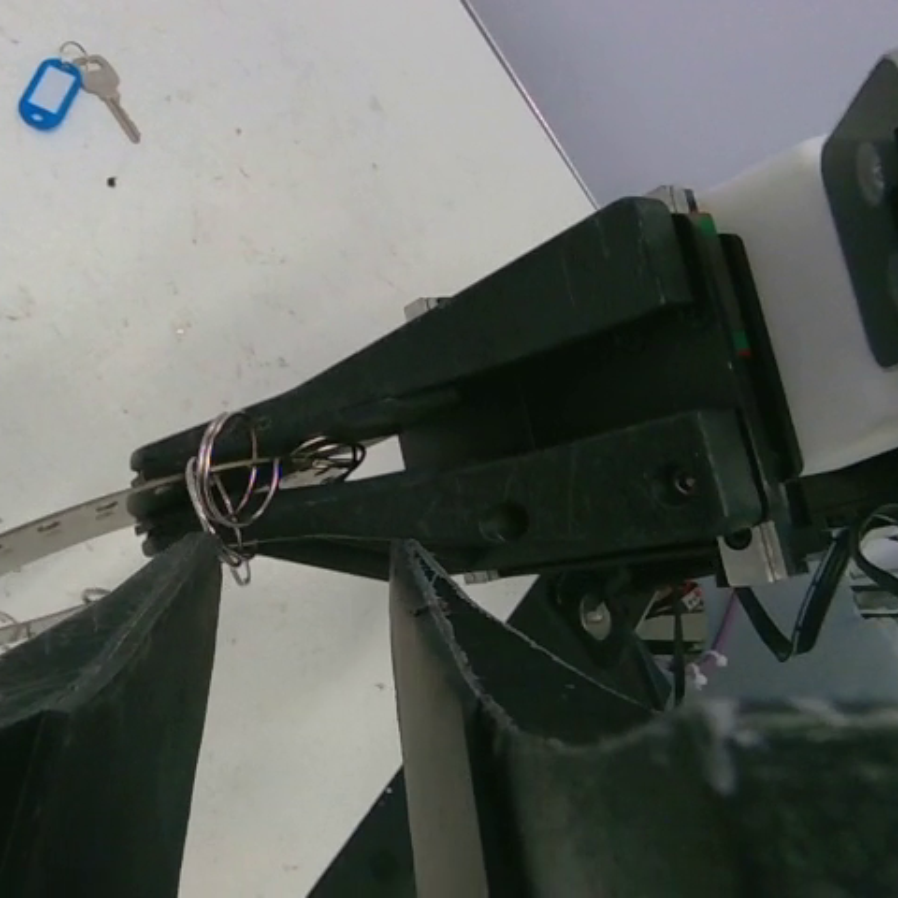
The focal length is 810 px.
How far laterally do the gripper fingers have to travel to be aligned with the small silver key near (100, 79)? (Unit: m)

left: 0.126

how far do I still have to push forward to be even with the small silver key near (100, 79)
(Unit: m) Digits only.

0.358

